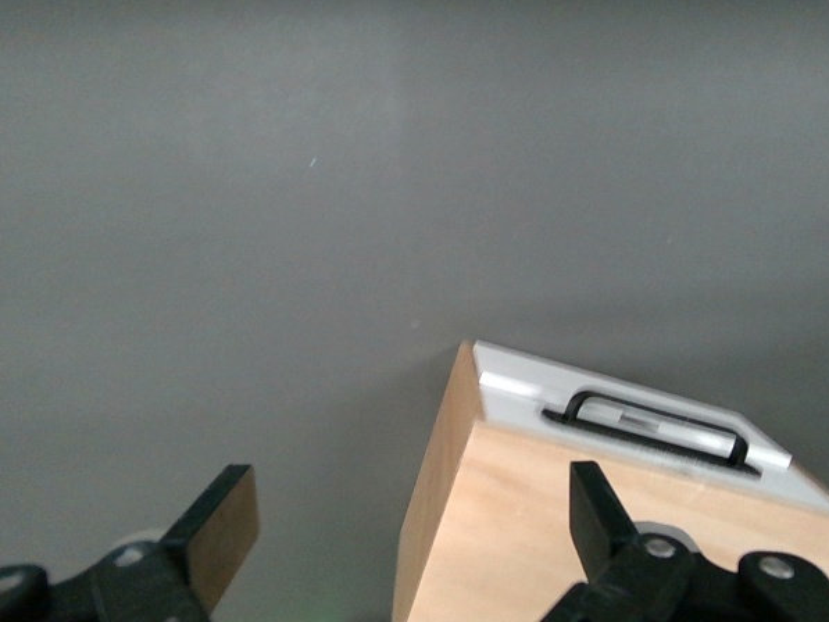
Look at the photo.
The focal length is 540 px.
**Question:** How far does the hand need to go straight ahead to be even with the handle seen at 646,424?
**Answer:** Approx. 30.5 cm.

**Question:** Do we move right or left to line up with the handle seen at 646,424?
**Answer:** The handle seen at 646,424? right.

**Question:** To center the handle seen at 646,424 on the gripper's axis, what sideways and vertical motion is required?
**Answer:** The gripper should go 18.5 cm right and 7.9 cm down.

